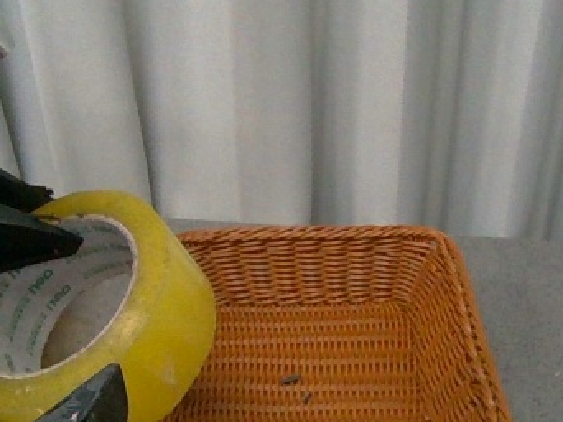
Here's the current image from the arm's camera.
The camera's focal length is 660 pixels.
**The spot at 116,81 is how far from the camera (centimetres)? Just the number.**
63.4

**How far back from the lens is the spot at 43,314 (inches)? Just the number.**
13.3

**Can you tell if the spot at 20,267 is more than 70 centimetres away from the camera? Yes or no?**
No

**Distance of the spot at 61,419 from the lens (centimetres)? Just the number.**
8.5

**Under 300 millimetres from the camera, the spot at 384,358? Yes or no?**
No

